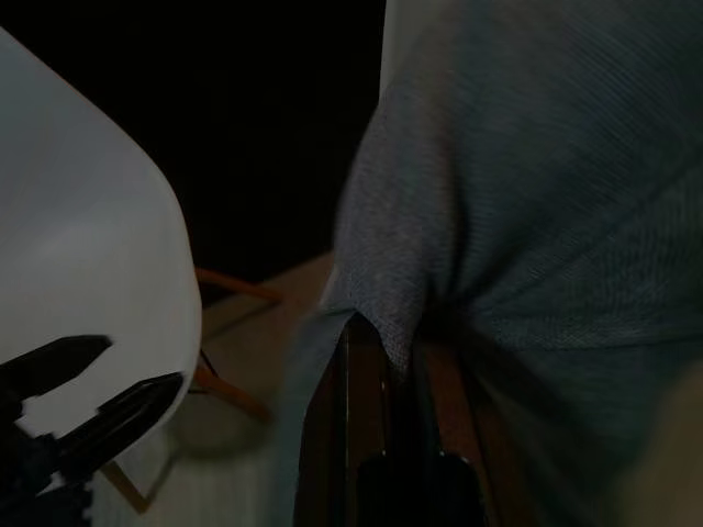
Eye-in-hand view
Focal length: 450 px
> Identify whichever of pixel (642, 234) and pixel (356, 480) lies farther from the camera.
pixel (642, 234)
> I'd like to know the distance between pixel (562, 277) and pixel (642, 234). Use cm.
roughly 1.7 cm
> Report the depth value at pixel (544, 111). Use cm.
roughly 8.6 cm
> what is distance of pixel (494, 85) to the camera
Use cm.
roughly 9.1 cm
> What's the z-distance of pixel (562, 277) from the camera in cm?
roughly 9.7 cm
> Estimate how far from the lens pixel (316, 401) is. Use cm.
roughly 7.9 cm
> Camera-to-pixel (638, 126) range in cm?
roughly 8.1 cm
> Could you work out the distance between pixel (544, 111) and pixel (494, 85) in cm?
roughly 1.1 cm
